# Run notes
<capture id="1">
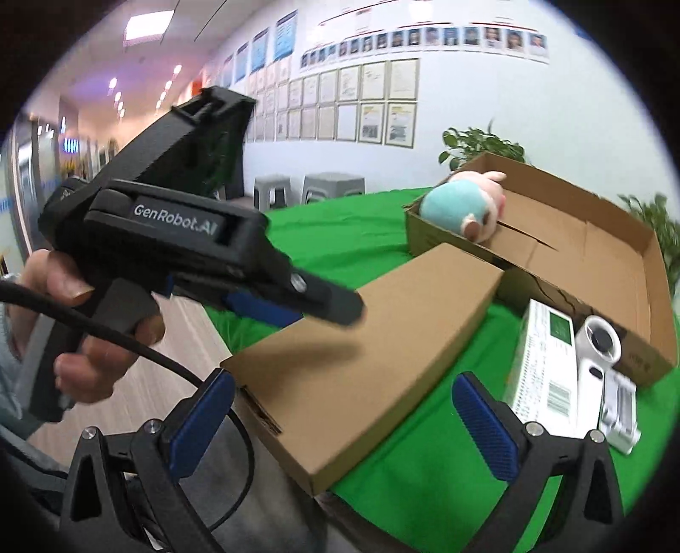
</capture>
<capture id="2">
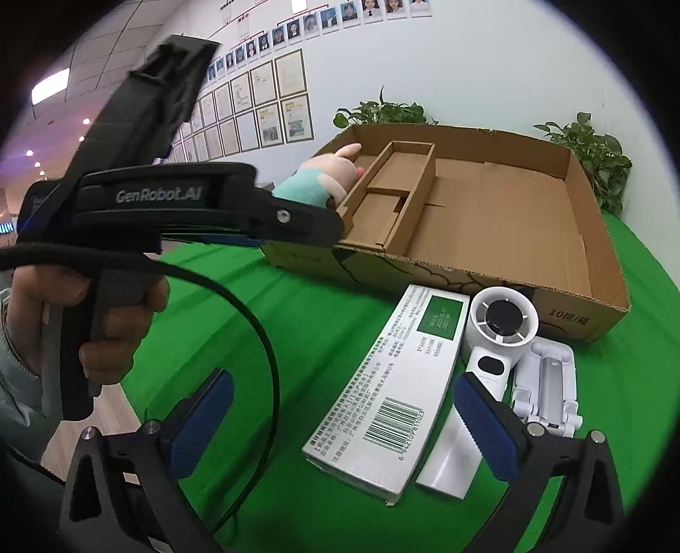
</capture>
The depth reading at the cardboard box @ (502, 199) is 33 cm.
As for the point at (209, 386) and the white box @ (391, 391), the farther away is the white box @ (391, 391).
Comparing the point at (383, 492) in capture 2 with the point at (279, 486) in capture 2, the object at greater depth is the point at (279, 486) in capture 2.
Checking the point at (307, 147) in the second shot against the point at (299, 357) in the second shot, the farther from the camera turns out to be the point at (307, 147) in the second shot.
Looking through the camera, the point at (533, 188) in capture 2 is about 33 cm away.
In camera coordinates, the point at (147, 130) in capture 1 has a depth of 9 cm.
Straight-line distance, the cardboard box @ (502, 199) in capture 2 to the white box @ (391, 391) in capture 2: 34 cm.
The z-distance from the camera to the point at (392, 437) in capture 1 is 16 cm.
